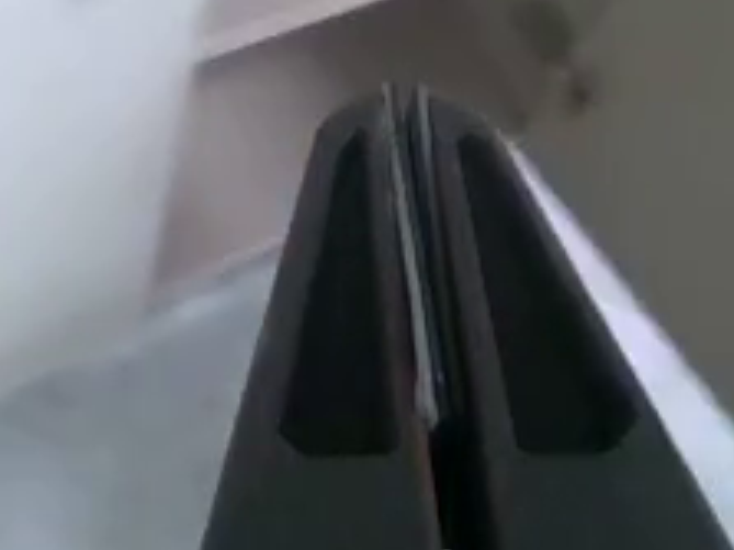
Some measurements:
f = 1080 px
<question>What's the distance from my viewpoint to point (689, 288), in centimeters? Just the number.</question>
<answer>93.4</answer>
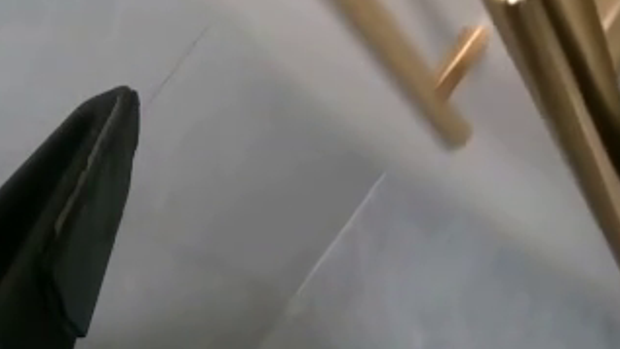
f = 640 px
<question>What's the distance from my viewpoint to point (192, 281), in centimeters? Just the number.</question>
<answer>79.4</answer>
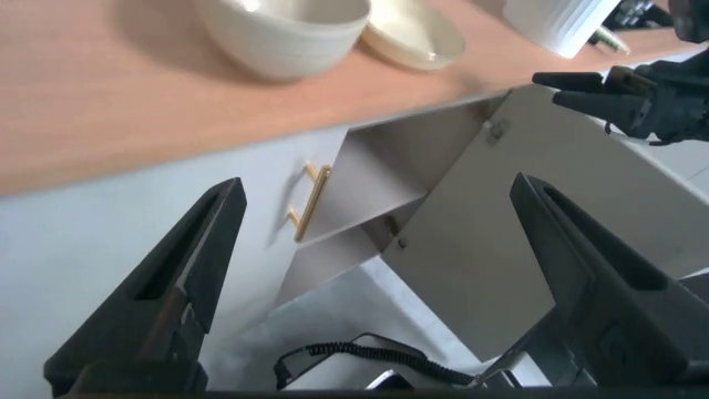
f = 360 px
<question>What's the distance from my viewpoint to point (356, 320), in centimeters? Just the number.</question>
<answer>106.9</answer>
